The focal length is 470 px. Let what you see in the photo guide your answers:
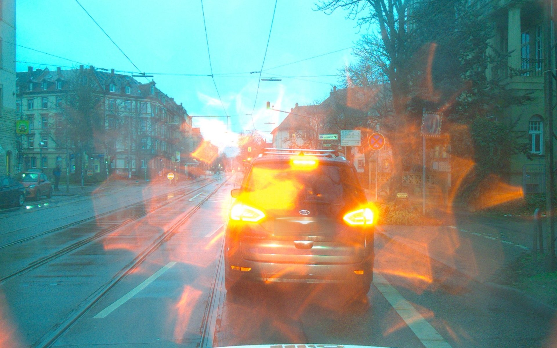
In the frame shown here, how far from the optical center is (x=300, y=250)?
5.12 metres

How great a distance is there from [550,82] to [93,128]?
57639 mm

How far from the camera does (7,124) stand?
35.4 m

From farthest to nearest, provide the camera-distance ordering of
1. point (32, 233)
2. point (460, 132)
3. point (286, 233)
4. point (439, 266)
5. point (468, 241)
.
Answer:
1. point (460, 132)
2. point (32, 233)
3. point (468, 241)
4. point (439, 266)
5. point (286, 233)

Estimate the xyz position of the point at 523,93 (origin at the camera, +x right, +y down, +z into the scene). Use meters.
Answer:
(11.20, -3.46, 21.82)

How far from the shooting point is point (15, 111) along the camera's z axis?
36.7m

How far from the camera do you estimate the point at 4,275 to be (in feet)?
22.7

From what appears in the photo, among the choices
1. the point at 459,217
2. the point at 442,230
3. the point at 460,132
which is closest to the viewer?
the point at 442,230

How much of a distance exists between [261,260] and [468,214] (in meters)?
12.8

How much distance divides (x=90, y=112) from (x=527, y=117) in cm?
4840

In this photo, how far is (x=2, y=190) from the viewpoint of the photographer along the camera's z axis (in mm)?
20541

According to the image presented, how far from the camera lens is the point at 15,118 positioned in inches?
1445

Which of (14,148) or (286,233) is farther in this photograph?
(14,148)

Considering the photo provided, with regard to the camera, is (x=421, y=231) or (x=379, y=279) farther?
(x=421, y=231)

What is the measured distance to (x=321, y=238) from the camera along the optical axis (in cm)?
512

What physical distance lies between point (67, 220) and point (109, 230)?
3290mm

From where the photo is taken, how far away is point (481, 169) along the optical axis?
16.2m

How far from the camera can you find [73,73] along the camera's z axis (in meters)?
54.3

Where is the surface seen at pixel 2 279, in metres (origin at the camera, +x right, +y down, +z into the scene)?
(-4.04, 1.49, 6.75)

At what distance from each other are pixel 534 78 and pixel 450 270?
57.0ft

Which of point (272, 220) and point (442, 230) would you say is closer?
point (272, 220)

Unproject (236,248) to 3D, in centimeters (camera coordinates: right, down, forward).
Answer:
(-51, 82, 515)

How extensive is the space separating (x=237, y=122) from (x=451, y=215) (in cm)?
3344
